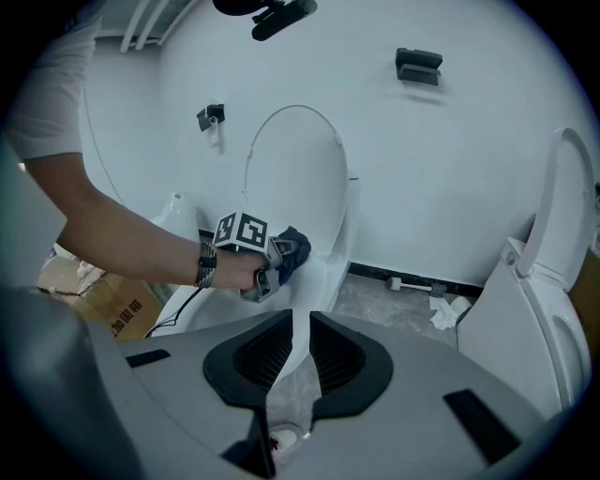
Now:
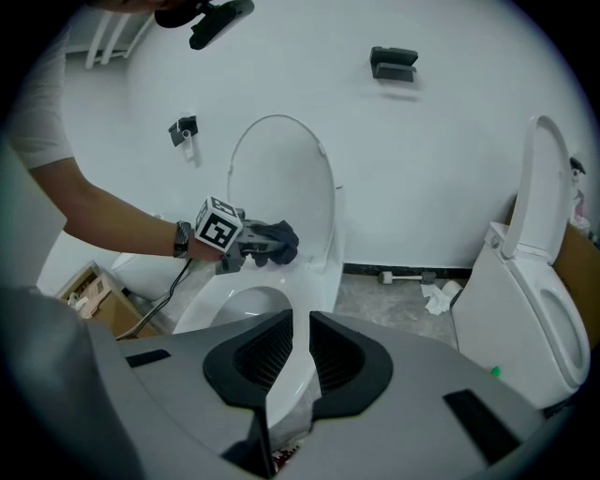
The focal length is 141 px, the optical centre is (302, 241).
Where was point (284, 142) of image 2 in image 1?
[303, 132]
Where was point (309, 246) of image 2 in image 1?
[317, 235]
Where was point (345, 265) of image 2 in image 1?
[352, 264]
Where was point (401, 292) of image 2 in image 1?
[408, 300]
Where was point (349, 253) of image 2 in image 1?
[358, 253]
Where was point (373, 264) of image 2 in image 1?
[382, 268]
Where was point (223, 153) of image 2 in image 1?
[246, 142]
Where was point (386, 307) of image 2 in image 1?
[390, 314]
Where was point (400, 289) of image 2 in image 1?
[407, 297]
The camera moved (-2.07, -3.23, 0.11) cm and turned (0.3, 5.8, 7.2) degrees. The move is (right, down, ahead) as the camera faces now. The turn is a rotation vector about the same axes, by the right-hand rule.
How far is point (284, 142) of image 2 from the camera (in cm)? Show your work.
Same point in image 1: (303, 132)
Lens distortion: too large to triangulate
Estimated depth ≈ 32.6 cm
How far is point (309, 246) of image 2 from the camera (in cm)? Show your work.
Same point in image 1: (317, 235)
Lens distortion: small
Without the rotation = (317, 235) rotated by (-0.3, -5.8, -7.2) degrees = (302, 235)
Disparity in y = 235 − 246 = -11 px
Pixels from centre = 235 − 241 = -6 px
Depth = (focal length × move down − pixels from centre × move ahead) / disparity = (141 × (-3.23) − (-6) × 0.11) / (-11) = (-455.43 − (-0.66)) / (-11) = -454.77 / (-11) = 41.3 cm
